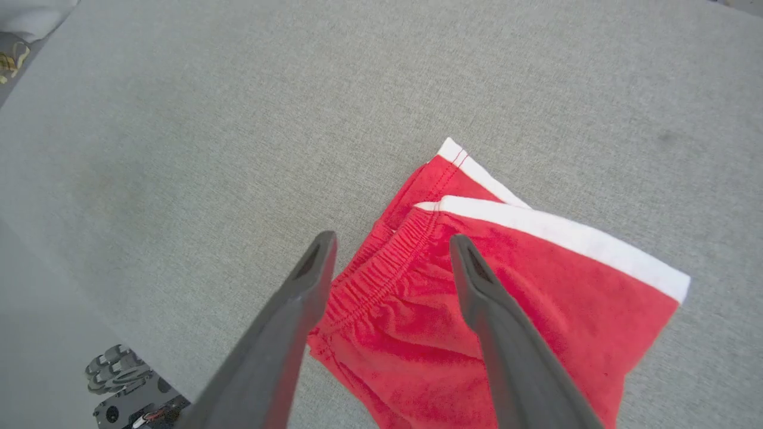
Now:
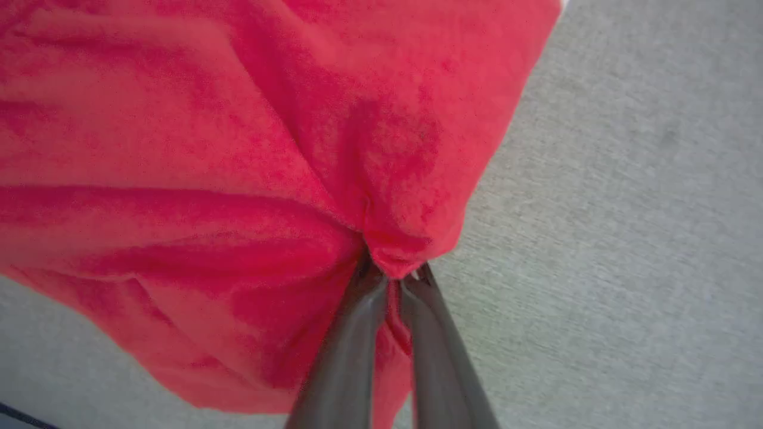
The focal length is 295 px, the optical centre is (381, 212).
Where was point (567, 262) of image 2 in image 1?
out of view
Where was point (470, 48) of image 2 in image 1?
[630, 306]
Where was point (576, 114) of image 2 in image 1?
[693, 339]
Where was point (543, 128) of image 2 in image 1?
[670, 346]
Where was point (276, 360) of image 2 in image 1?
out of view
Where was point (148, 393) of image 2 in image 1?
out of view
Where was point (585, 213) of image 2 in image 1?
[698, 406]
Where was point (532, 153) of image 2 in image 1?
[662, 361]
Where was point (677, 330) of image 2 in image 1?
out of view
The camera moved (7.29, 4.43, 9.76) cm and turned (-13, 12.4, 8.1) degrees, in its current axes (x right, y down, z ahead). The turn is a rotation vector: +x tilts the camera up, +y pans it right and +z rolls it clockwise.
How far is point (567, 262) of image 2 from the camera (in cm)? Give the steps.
Match in image 1: out of view, so can't triangulate
Depth ≈ 10.9 cm
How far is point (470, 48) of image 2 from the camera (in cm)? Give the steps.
Match in image 1: (630, 306)
Lens distortion: small
With the camera's turn undone = (630, 306) rotated by (13, -12.4, -8.1) degrees = (535, 203)
Disparity in y = 203 - 48 = 155 px
Pixels from centre = 203 - 212 = -9 px
Depth = (focal length × move down - pixels from centre × move ahead) / disparity = (295 × 4.43 - (-9) × 9.76) / 155 = (1306.85 - (-87.84)) / 155 = 1394.69 / 155 = 9.0 cm
